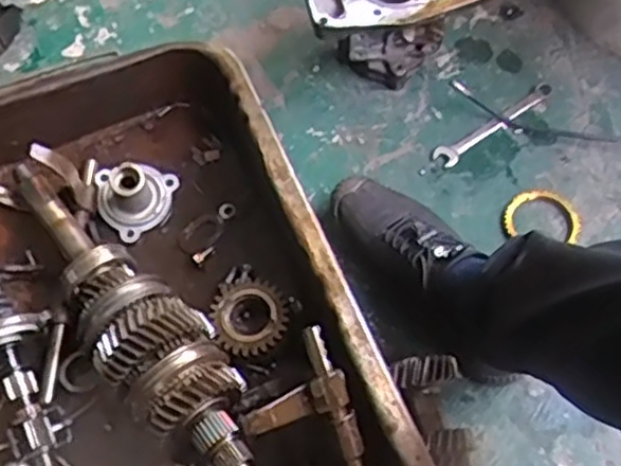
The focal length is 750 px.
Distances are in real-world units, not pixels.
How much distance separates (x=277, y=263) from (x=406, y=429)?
232 millimetres

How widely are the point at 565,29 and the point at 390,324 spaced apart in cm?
43.3

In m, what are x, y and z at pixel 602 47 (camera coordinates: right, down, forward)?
(0.341, -0.217, 0.868)

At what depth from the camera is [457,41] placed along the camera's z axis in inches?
34.43

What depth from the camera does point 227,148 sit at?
772 millimetres

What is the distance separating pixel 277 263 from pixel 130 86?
0.230 m

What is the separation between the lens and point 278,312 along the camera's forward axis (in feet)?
2.331

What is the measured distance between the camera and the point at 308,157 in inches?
32.33

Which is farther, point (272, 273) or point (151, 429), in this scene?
point (272, 273)

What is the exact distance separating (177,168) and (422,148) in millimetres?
264

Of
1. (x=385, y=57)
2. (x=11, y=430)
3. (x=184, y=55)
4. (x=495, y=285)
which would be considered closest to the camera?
(x=495, y=285)

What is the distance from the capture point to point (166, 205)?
0.790 m

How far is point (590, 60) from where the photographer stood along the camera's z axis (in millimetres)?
858

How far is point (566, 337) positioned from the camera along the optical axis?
458mm

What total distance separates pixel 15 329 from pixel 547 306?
463mm

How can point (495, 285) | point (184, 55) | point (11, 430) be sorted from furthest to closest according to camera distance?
point (184, 55)
point (11, 430)
point (495, 285)

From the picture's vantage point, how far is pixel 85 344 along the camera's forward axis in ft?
2.245

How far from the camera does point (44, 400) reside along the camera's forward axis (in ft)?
2.202

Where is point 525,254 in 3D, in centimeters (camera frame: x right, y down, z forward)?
(15.9, 1.6, 55.1)

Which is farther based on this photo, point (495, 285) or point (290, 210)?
point (290, 210)

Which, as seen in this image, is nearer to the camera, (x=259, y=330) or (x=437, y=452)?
(x=437, y=452)

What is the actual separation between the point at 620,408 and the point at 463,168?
16.90 inches

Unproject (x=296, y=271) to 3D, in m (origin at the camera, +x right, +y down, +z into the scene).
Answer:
(-0.013, 0.038, 0.747)
